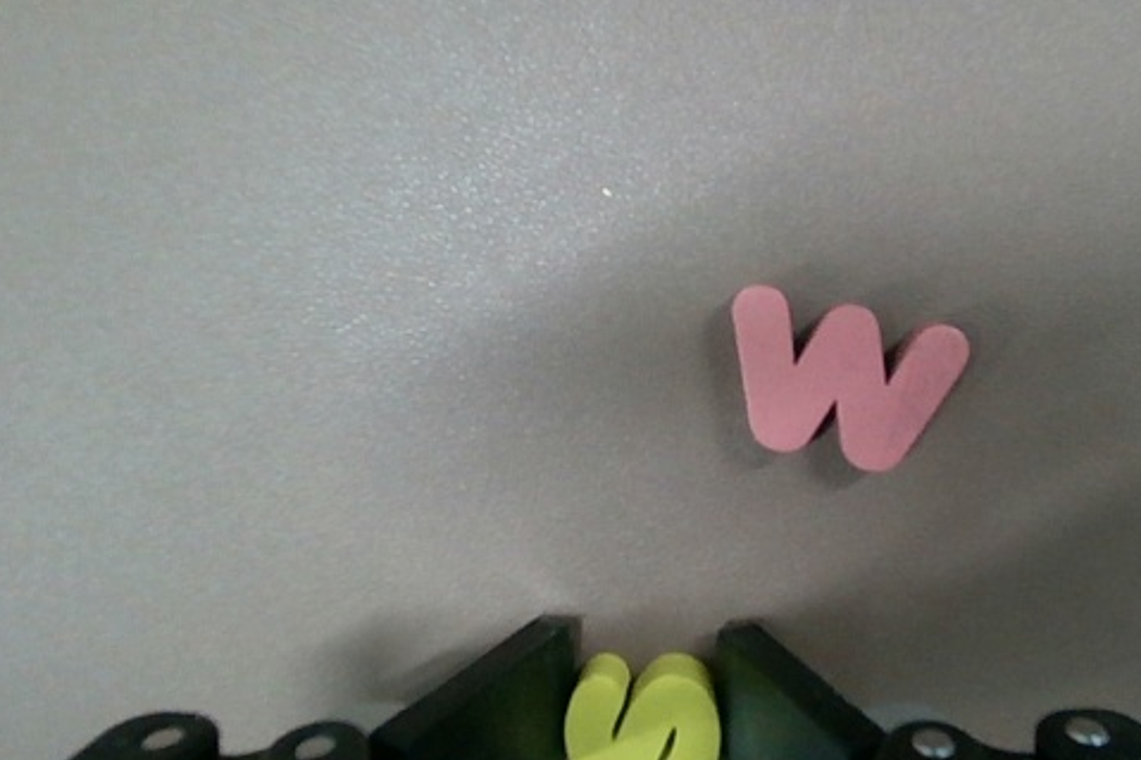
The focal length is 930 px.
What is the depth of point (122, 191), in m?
0.148
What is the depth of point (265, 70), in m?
0.146
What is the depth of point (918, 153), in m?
0.144
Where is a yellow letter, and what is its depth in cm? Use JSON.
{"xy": [672, 713], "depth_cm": 13.7}
